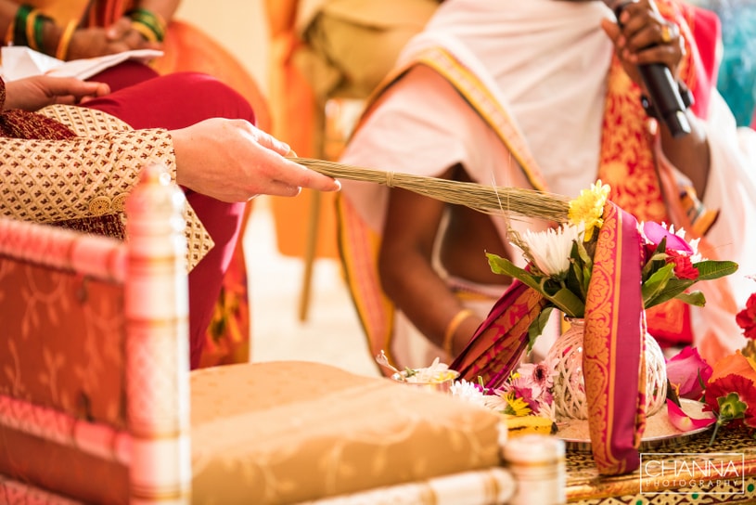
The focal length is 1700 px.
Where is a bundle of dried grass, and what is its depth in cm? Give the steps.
Pixel: (456, 191)
Edges: (293, 160), (566, 210)
Apparent span = √((566 - 293)² + (210 - 160)²) = 278 px
Physical span ≈ 27.2 cm
Depth = focal length × physical span / apparent span = 1700 × 27.2 / 278 = 166.3 cm
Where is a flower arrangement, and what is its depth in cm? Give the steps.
Pixel: (576, 260)
Edges: (489, 258), (736, 264)
Apparent span = √((736 - 489)² + (264 - 258)²) = 247 px
Physical span ≈ 23.0 cm
Depth = focal length × physical span / apparent span = 1700 × 23.0 / 247 = 158.3 cm
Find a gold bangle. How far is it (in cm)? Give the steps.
Pixel: (454, 330)
Edges: (443, 351), (465, 308)
Apparent span = √((465 - 443)² + (351 - 308)²) = 48 px
Physical span ≈ 5.9 cm
Depth = focal length × physical span / apparent span = 1700 × 5.9 / 48 = 209.0 cm
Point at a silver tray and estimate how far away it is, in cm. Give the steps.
Pixel: (652, 424)
Edges: (556, 435), (713, 415)
Apparent span = √((713 - 556)² + (435 - 415)²) = 158 px
Physical span ≈ 14.8 cm
Depth = focal length × physical span / apparent span = 1700 × 14.8 / 158 = 159.2 cm
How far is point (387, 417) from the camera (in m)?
1.287
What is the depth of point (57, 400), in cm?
127.3
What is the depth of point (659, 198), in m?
2.202
